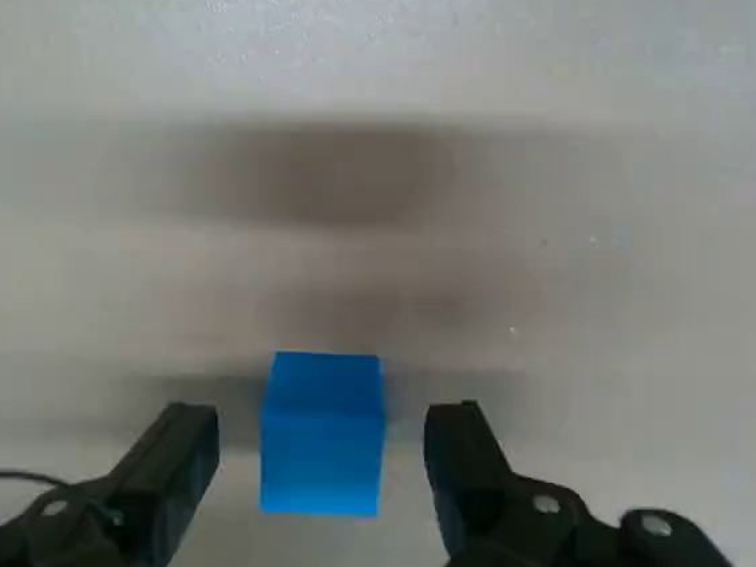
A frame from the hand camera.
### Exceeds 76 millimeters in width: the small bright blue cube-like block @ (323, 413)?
No

